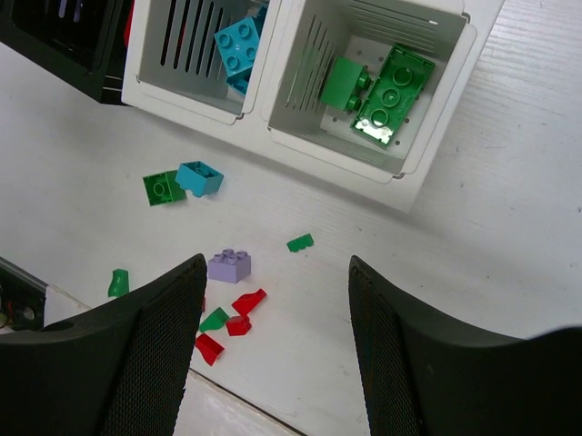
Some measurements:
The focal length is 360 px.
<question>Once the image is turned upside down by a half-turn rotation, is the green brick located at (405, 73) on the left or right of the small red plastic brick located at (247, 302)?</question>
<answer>left</answer>
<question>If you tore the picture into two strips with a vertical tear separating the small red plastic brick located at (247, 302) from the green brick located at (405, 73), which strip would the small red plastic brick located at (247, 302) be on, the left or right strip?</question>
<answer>left</answer>
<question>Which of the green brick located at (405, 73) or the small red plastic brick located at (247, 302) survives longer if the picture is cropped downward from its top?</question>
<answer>the small red plastic brick</answer>
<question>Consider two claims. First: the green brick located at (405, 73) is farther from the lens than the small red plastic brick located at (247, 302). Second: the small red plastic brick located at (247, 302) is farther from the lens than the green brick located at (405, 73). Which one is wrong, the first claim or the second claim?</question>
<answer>the first claim</answer>
